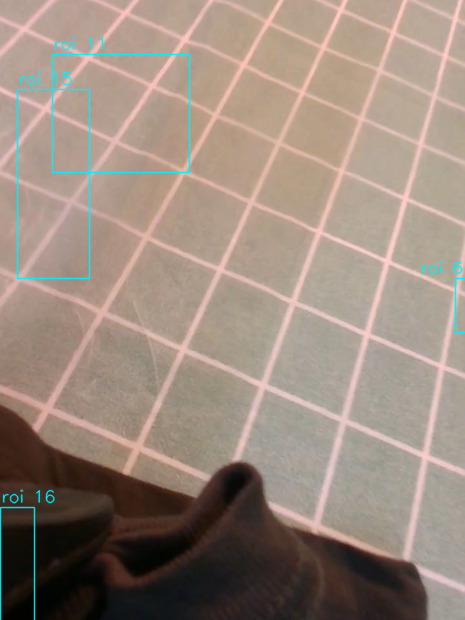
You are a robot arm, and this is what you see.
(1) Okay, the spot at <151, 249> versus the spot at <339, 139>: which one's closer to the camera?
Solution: the spot at <151, 249>
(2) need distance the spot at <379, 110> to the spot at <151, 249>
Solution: About 9.6 in, straight-line.
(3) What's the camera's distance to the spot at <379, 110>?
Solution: Roughly 18.7 in.
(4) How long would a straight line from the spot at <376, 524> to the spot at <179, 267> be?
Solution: Straight line: 6.8 in.
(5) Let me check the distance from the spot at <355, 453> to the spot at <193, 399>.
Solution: That's roughly 3.5 in.
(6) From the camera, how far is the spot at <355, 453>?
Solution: 11.8 in from the camera.
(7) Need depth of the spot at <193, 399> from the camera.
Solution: Maybe 11.5 in.
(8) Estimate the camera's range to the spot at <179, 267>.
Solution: Close to 13.3 in.
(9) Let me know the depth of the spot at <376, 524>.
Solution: Depth: 11.1 in.
